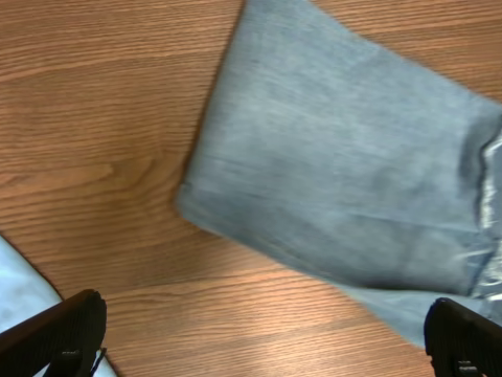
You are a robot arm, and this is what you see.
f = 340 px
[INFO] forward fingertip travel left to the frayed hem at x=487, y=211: 9.8 in.
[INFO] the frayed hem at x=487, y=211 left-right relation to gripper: Right.
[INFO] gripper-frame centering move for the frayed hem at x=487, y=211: Right: 9.4 in / down: 4.3 in.
